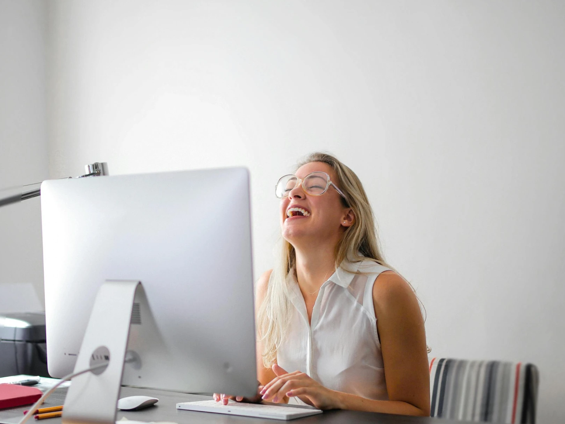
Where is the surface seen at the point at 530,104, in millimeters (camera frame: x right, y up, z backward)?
(855, 371, -2558)

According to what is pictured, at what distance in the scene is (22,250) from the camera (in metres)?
3.64

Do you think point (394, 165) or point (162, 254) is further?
point (394, 165)

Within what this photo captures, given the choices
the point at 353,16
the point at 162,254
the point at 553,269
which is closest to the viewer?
the point at 162,254

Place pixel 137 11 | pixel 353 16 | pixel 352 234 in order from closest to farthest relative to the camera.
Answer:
1. pixel 352 234
2. pixel 353 16
3. pixel 137 11

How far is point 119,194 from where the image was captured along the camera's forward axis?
1347 millimetres

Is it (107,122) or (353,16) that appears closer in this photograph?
(353,16)

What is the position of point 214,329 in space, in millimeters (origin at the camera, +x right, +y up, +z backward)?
(-120, -208, -1276)

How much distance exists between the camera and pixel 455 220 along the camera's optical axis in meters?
2.69

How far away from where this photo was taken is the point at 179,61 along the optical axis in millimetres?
3445

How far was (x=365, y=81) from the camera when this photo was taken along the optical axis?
290 cm

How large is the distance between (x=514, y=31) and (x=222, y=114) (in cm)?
130

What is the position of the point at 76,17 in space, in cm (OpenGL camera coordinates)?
(-110, 103, -379)

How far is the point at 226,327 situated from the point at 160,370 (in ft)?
0.55

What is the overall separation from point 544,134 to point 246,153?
1.25 m

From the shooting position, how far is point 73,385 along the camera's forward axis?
1.27 m

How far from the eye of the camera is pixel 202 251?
1270 millimetres

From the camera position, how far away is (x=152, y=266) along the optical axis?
1306 mm

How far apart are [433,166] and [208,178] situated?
1.63m

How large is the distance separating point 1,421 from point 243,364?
1.65 ft

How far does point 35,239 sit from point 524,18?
2548mm

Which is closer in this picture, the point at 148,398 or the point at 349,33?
the point at 148,398

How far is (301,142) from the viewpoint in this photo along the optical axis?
10.0ft
